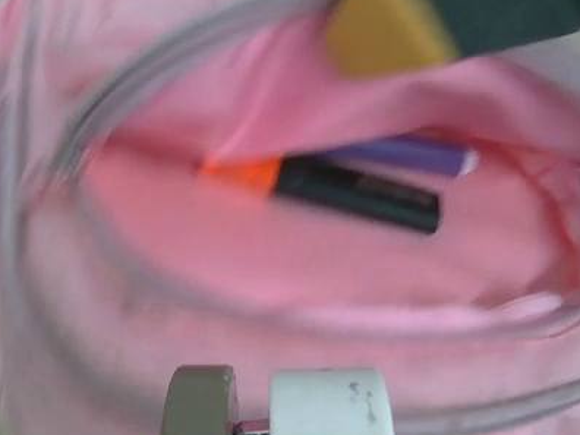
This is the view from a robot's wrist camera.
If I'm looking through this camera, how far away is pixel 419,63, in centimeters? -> 14.7 cm.
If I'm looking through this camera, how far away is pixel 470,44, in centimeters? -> 14.0 cm.
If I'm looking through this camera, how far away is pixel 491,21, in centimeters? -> 13.8 cm.
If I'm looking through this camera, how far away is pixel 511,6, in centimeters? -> 13.6 cm.
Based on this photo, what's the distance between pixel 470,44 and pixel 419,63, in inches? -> 0.5 in.
